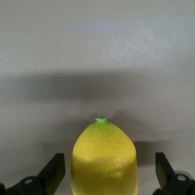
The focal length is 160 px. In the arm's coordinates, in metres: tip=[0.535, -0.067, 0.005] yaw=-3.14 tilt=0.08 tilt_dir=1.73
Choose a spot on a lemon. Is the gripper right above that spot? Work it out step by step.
Lemon: pixel (104, 158)
Spot straight below the gripper: (110, 155)
Gap right in the image: about -0.003 m
Gap up in the image: about 0.021 m
Image right, in the arm's axes = (cos(yaw), sin(yaw)) = (cos(-3.14), sin(-3.14)) = (-1.000, -0.002)
Image up, in the arm's axes = (-sin(yaw), cos(yaw)) = (0.002, -1.000)
Move = gap right * image right + gap up * image up = -0.003 * (-1.000, -0.002) + 0.021 * (0.002, -1.000) = (0.003, -0.021) m
Goal = tip + move = (0.535, -0.067) + (0.003, -0.021) = (0.538, -0.088) m
Distance to move = sqrt(0.003^2 + (-0.021)^2) = 0.021 m
Lined up (within 0.02 m)? 0.021 >= 0.02, so no
